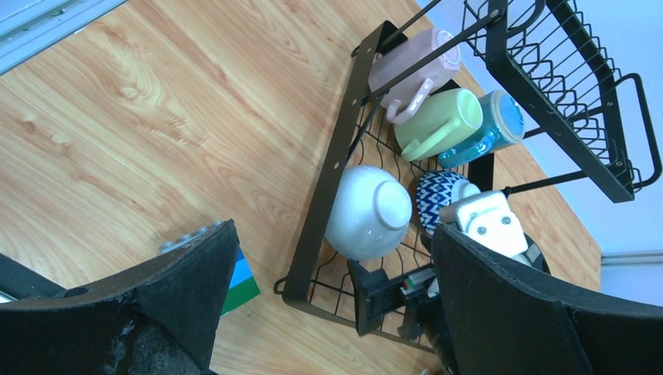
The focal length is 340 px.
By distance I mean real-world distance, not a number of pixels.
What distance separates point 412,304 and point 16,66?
378 mm

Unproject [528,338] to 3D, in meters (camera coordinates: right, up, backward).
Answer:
(0.043, -0.034, -0.076)

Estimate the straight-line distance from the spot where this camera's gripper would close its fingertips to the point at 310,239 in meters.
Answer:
0.205

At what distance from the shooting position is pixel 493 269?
9.4 centimetres

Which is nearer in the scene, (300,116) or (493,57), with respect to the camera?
(493,57)

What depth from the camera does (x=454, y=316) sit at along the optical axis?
0.121m

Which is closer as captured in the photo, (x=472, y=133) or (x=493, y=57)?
(x=493, y=57)

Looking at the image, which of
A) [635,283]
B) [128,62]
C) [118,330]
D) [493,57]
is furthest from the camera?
[635,283]

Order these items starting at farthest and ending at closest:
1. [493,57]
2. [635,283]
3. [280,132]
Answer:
[635,283] → [280,132] → [493,57]

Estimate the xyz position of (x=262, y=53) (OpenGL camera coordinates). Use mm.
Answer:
(-96, 174, -428)

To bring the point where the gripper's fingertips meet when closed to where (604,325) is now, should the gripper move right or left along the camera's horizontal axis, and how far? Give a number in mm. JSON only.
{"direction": "right", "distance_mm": 45}

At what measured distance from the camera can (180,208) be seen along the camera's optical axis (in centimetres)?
33.1

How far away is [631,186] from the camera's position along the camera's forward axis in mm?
374

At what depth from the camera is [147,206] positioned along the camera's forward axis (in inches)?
12.37

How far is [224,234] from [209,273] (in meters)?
0.019

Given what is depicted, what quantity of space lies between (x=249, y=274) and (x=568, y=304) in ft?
0.960

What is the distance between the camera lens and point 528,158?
0.804m

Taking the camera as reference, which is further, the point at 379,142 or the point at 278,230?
the point at 379,142

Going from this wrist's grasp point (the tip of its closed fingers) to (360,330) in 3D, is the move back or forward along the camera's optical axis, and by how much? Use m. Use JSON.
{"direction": "forward", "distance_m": 0.152}

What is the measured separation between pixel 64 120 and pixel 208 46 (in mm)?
168

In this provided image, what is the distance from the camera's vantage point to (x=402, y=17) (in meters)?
0.629

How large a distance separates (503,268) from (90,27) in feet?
1.323

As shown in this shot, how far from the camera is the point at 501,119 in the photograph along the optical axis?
477mm

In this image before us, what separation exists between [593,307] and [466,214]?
6.18 inches

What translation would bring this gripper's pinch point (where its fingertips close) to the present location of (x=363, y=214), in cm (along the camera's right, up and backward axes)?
(2.9, -0.8, -21.3)

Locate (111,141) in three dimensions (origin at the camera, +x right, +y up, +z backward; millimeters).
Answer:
(-209, 46, -309)

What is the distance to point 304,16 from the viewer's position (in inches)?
19.06
